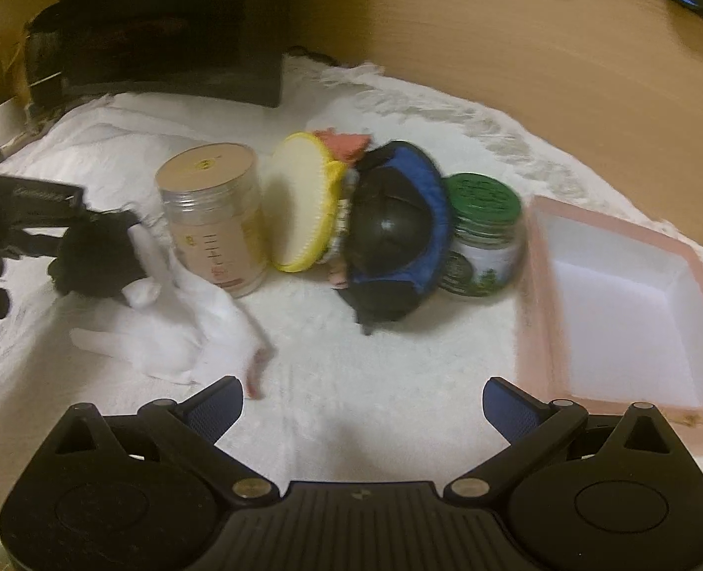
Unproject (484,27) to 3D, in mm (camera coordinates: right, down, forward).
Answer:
(136, -272, 301)

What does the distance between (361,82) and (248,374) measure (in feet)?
1.07

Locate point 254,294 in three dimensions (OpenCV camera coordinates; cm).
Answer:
(-7.6, 0.7, 28.6)

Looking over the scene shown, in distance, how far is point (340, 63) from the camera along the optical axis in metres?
0.42

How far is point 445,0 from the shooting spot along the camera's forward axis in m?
0.30

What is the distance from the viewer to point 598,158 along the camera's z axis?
1.019 feet

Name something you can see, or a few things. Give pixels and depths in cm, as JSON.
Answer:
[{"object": "green-lidded jar", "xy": [481, 239], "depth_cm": 24.2}, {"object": "wooden wall", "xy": [556, 56], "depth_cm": 27.7}, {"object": "empty pink box", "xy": [539, 305], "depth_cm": 21.8}, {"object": "tan lid", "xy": [208, 167], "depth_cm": 23.1}]

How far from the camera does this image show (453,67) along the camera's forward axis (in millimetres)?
349

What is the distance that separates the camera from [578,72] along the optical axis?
0.27 metres

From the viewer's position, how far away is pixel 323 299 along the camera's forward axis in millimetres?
285

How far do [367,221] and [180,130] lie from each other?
14.22 inches

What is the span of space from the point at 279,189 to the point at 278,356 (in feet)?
0.44

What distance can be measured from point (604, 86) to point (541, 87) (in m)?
0.07

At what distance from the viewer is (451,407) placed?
8.77 inches

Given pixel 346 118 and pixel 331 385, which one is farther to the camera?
pixel 346 118

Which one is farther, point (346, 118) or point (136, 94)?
point (136, 94)

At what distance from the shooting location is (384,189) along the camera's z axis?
9.85 inches

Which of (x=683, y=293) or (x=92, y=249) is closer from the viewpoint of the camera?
(x=92, y=249)
